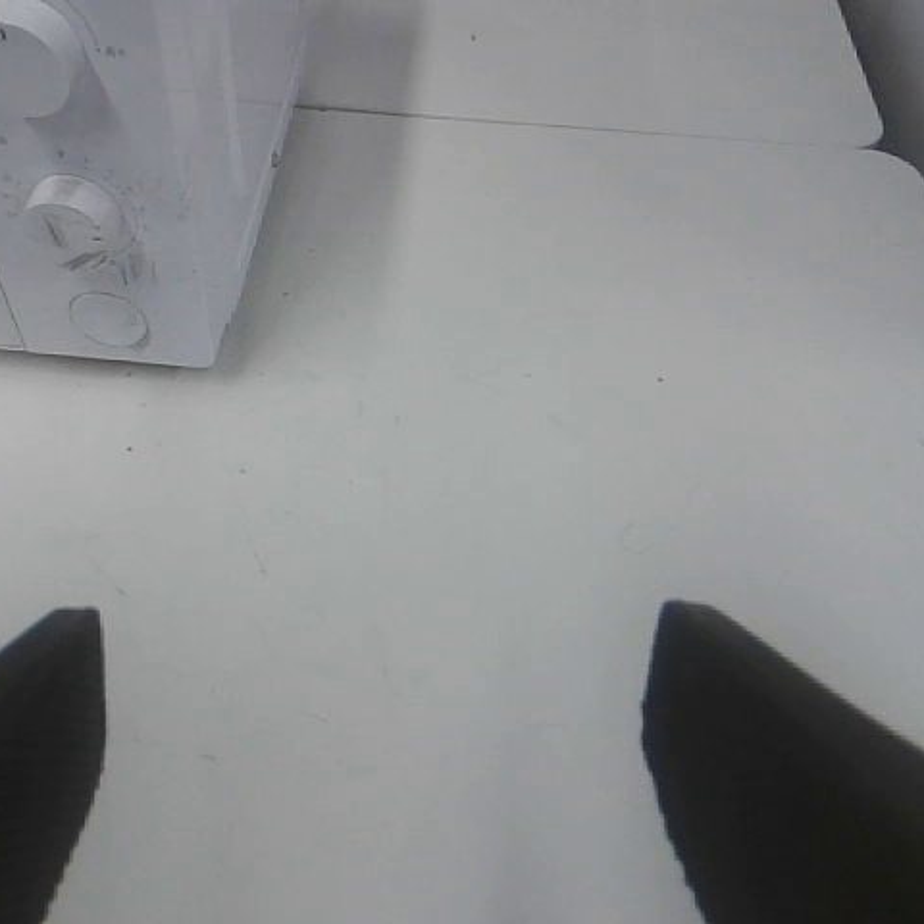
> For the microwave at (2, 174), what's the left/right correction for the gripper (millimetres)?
Best guess: 143 mm to the left.
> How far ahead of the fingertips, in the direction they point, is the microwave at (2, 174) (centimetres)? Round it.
Estimated 30 cm.
